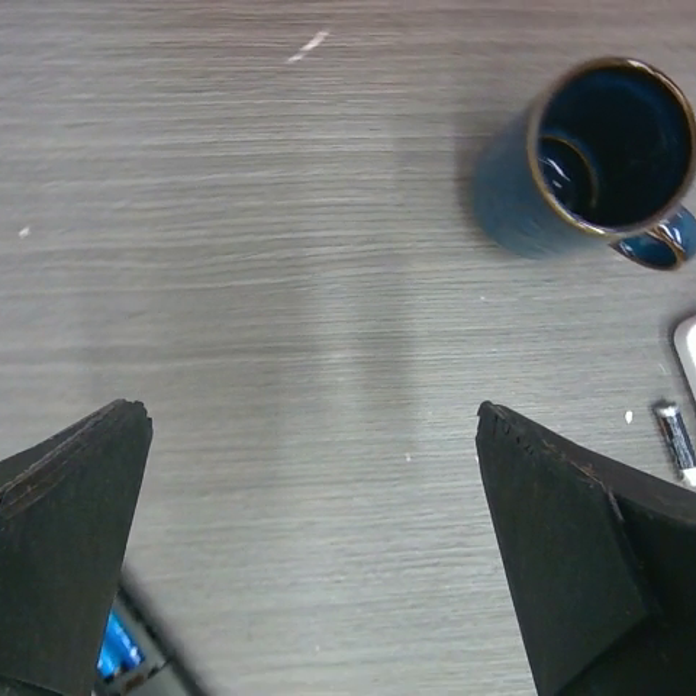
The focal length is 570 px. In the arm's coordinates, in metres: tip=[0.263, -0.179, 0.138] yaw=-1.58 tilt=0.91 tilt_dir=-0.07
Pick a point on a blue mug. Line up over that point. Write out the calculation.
Blue mug: pixel (592, 167)
Where the gripper would land: (293, 396)
Gap right in the image ≈ 0.131 m
Gap up in the image ≈ 0.103 m
Image right, in the arm's axes = (cos(yaw), sin(yaw)) = (cos(-1.58), sin(-1.58)) = (-0.009, -1.000)
Image up, in the arm's axes = (-sin(yaw), cos(yaw)) = (1.000, -0.009)
Move = gap right × image right + gap up × image up = 0.131 × (-0.009, -1.000) + 0.103 × (1.000, -0.009) = (0.102, -0.132) m
New position = tip + move = (0.263, -0.179) + (0.102, -0.132) = (0.365, -0.311) m
Length of the move = √(0.102² + (-0.132)²) = 0.167 m
Lined up before the move (within 0.02 m)? 0.167 ≥ 0.02, so no
